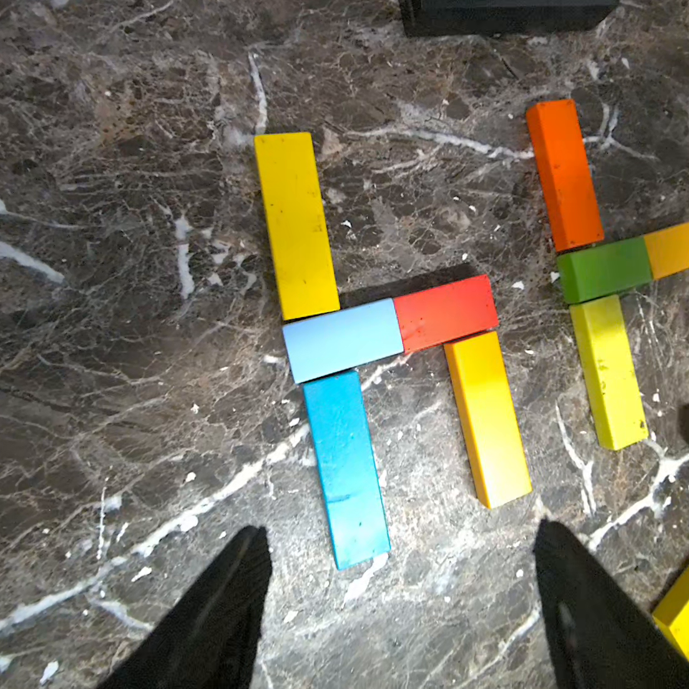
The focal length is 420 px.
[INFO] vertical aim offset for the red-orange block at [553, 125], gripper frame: 2.4 in up
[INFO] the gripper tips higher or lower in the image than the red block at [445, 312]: Lower
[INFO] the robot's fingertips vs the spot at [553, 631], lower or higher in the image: Higher
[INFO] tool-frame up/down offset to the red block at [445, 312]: 0.9 in down
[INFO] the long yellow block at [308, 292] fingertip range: 5.6 in
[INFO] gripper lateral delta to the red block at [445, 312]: 1.1 in right
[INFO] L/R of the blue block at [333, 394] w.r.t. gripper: Left
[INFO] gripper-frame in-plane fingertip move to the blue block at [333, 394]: 1.3 in left / 1.9 in down
